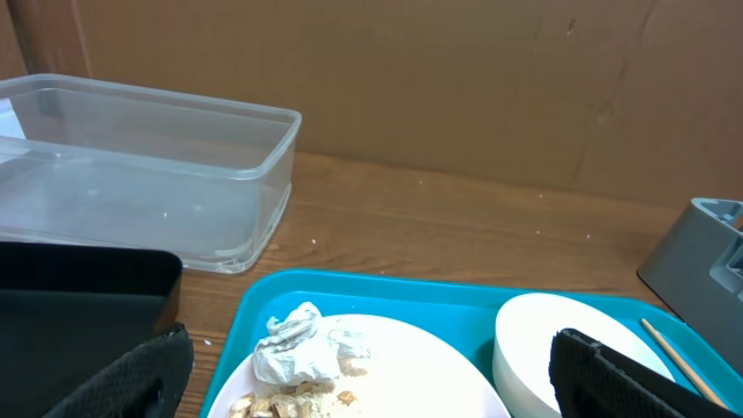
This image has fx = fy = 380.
### How far must the jaws travel forward to reach the level of the crumpled white tissue at (295,341), in centimeters? No need to be exact.
11

### How far to the left or right of where the gripper is pointing is the crumpled white tissue at (295,341), in centimeters? No need to be exact. Positive means right.
-5

